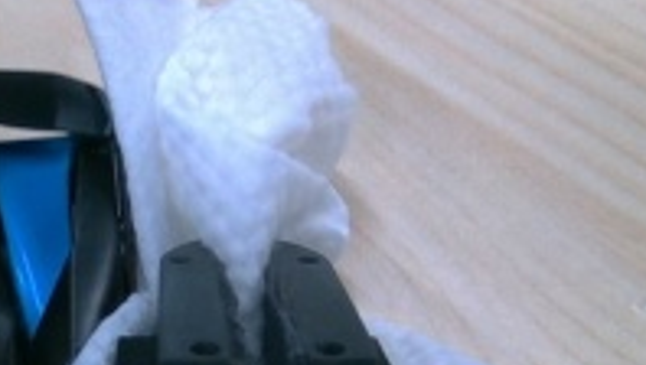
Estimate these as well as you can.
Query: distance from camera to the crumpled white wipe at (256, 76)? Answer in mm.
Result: About 93 mm.
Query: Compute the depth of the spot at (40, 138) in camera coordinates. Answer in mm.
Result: About 97 mm.
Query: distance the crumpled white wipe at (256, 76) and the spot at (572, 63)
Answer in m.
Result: About 0.072 m.
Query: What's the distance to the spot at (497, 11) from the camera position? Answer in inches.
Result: About 5.9 in.
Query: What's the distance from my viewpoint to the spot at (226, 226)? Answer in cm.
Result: About 8.4 cm.
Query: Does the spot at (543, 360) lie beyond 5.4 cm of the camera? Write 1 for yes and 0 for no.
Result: 1
